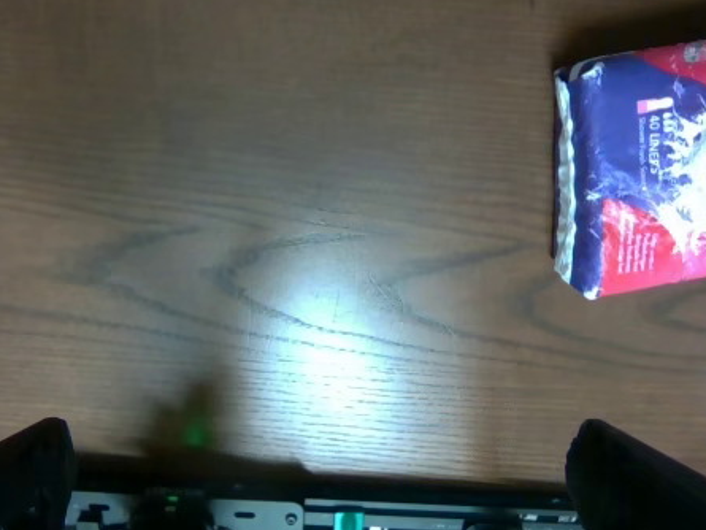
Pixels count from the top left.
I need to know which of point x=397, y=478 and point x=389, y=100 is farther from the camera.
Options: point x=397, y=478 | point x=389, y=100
point x=397, y=478
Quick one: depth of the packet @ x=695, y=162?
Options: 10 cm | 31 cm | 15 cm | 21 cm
31 cm
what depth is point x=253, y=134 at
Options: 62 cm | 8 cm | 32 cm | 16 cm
32 cm
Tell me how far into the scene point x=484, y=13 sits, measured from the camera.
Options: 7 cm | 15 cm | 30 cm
30 cm
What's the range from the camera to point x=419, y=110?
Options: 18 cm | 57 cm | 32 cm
32 cm
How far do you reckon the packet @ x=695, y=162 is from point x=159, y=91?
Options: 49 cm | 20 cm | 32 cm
32 cm
